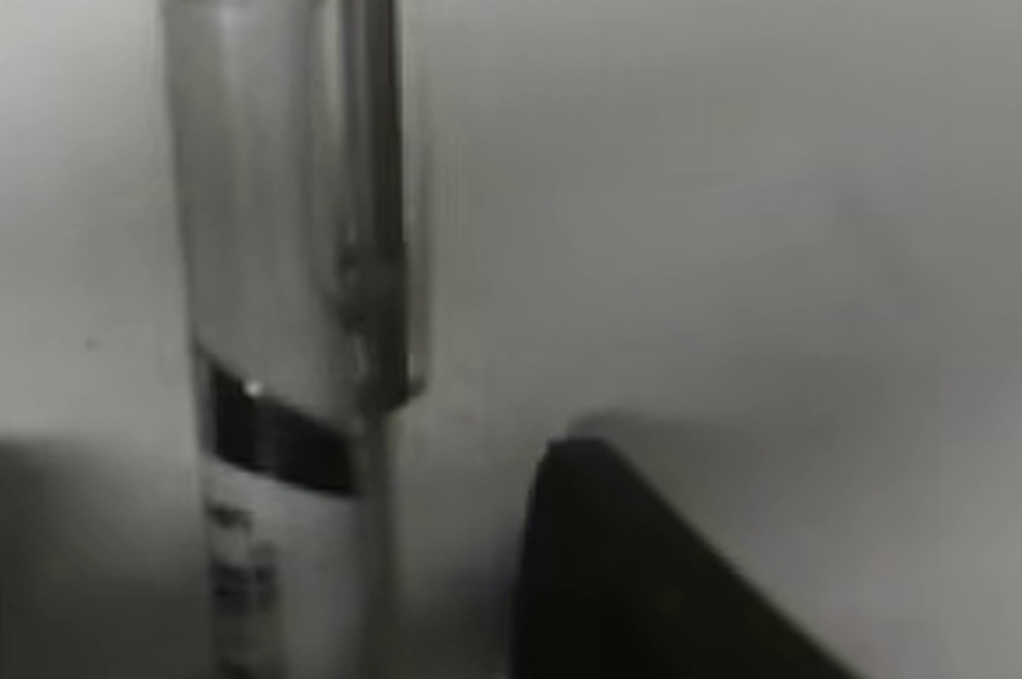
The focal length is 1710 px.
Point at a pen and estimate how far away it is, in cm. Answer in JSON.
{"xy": [292, 337], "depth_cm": 11.1}
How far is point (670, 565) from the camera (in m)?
0.100
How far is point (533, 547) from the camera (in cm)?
11.5
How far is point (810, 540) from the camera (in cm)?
11.8
